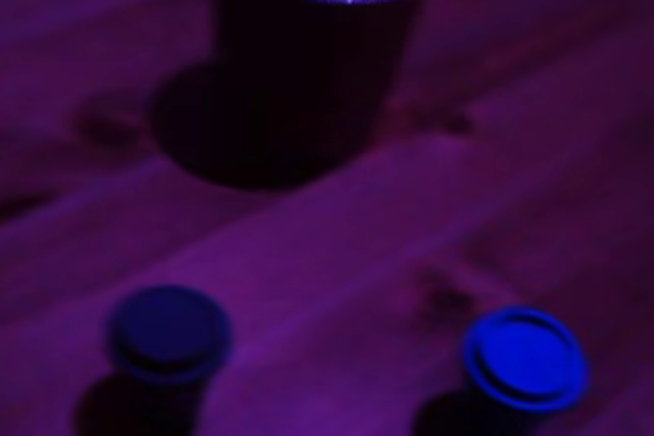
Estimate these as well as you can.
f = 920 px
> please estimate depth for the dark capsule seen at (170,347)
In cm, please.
26.1 cm.
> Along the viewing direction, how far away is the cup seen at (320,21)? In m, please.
0.310 m.
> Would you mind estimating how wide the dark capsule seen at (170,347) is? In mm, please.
35 mm.
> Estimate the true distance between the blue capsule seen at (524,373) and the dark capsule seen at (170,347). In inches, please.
4.1 in.
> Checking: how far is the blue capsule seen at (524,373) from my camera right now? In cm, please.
27.1 cm.
